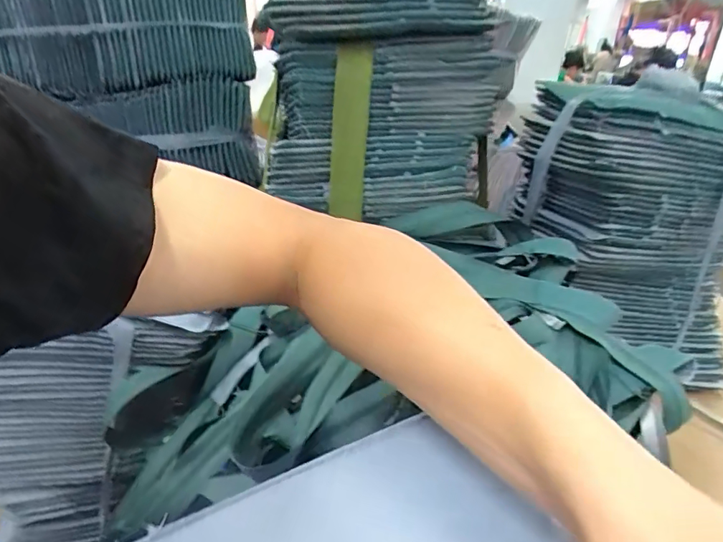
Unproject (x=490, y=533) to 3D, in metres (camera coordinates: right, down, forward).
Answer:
(0.063, 0.129, 0.244)

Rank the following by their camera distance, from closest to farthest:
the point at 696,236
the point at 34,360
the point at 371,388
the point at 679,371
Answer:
the point at 371,388 → the point at 679,371 → the point at 34,360 → the point at 696,236

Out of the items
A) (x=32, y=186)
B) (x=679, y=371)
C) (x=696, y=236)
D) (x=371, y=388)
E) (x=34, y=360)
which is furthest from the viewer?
(x=696, y=236)

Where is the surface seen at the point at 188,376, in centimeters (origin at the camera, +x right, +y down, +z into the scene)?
(-22.3, 13.5, 63.1)

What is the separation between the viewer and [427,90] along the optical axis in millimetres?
653

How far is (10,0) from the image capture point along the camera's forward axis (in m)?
0.827

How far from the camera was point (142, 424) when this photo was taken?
2.044 feet

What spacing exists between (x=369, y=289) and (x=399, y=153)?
418 millimetres

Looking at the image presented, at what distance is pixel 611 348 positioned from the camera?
0.530 metres

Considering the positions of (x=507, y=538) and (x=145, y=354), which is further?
(x=145, y=354)

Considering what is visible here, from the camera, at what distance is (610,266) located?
28.33 inches

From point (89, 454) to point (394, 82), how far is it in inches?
24.56

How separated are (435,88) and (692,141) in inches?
13.44

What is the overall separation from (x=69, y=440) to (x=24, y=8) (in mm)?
736

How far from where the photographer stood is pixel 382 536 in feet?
0.845

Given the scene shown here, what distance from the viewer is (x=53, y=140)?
8.69 inches

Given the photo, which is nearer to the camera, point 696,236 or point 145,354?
point 145,354

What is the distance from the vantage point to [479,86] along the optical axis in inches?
26.38

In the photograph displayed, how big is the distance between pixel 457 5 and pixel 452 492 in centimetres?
49.8

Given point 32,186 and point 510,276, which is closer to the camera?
point 32,186

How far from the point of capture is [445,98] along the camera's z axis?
2.185 feet

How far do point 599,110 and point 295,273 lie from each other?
51.8cm

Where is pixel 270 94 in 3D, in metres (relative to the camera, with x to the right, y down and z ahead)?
(-0.134, -0.259, 0.712)
